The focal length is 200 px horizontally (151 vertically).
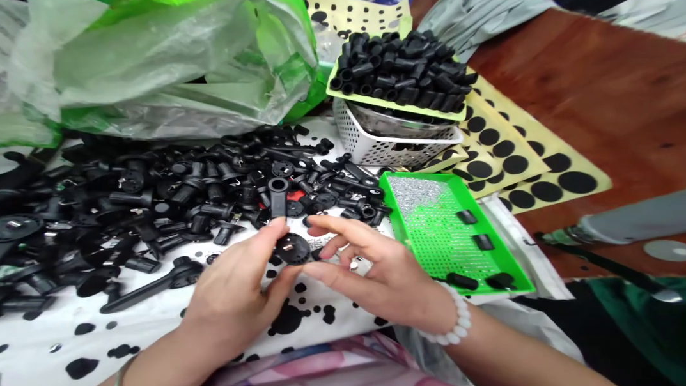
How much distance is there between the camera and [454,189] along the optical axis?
0.40 meters

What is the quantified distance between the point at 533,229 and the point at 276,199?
384 mm

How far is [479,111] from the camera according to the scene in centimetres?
38.6

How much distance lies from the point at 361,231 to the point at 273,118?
11.93 inches

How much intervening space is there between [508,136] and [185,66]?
0.44 metres

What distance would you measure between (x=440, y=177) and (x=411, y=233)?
6.72 inches

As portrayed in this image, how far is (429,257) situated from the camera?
301 millimetres

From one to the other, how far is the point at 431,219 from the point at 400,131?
0.654 ft

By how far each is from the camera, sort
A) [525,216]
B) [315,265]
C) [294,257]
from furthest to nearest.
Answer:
[525,216], [294,257], [315,265]

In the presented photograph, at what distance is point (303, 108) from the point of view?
1.317 feet

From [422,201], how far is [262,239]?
0.30 meters

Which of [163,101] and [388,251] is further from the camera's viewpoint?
[163,101]

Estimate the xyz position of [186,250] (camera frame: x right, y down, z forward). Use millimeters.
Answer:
(-198, 97, 223)

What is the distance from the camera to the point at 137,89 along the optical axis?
186 mm

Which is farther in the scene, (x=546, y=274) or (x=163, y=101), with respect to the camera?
(x=546, y=274)

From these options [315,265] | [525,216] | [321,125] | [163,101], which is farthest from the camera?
[321,125]

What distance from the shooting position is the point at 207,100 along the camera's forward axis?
299 mm

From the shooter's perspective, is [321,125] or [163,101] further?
[321,125]

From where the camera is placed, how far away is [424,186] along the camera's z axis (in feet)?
1.28

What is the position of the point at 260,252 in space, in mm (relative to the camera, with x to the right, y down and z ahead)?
(-58, 55, 130)

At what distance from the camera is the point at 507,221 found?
1.170ft

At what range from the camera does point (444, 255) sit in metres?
0.31

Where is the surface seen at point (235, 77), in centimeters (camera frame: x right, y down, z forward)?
(-16.9, -23.9, 29.8)
